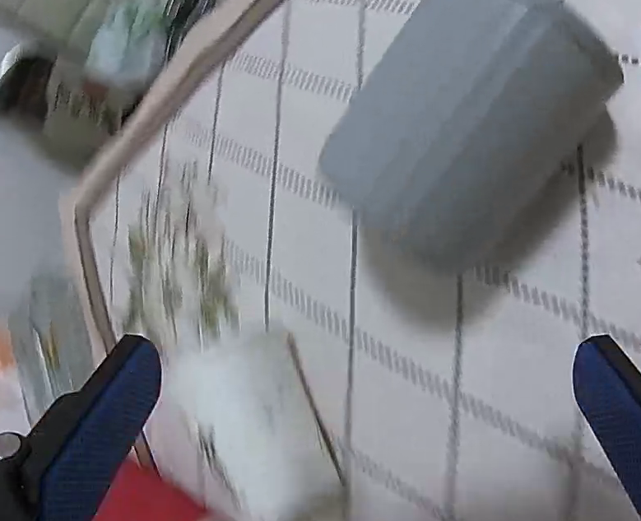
Query: Check whether the distance from the camera to the spot at (384, 71) exceeds 8 cm.
Result: Yes
Query: Depth order question: does the spot at (233, 38) come after the spot at (411, 479) going away from the camera?
Result: Yes
Query: Please tell me the depth of the spot at (2, 62) as seen from the camera.
Result: I'd say 73.6 cm.
Query: Report the depth value at the spot at (469, 416).
Result: About 21.4 cm.
Query: From the camera, how far is the spot at (423, 290)?
Result: Roughly 23.2 cm from the viewpoint.
